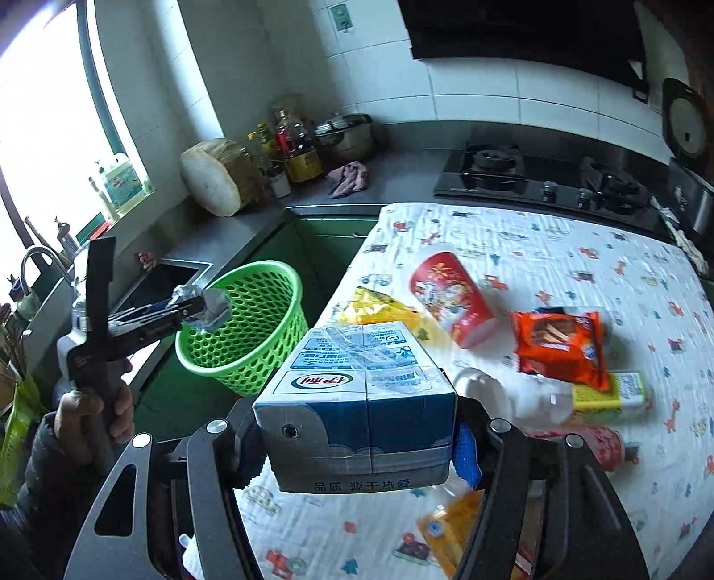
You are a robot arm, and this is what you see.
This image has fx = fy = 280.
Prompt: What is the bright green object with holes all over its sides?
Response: A plastic basket

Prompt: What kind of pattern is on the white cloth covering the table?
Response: Small colorful cartoon pictures

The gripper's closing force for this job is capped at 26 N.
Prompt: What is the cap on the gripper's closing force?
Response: 26 N

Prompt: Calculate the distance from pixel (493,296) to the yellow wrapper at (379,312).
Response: 17.1 centimetres

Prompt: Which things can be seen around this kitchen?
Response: There is a table with packets, bottles and a cup, a carton in a gripper, a green basket, a sink, a gas stove and some bottles on the counter.

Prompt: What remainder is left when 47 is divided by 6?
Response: The remainder is 5, because 6 times 7 is 42 and 47 minus 42 is 5.

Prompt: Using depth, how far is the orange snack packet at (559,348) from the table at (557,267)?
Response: 24.8 centimetres

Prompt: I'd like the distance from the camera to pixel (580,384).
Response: 18.5 centimetres

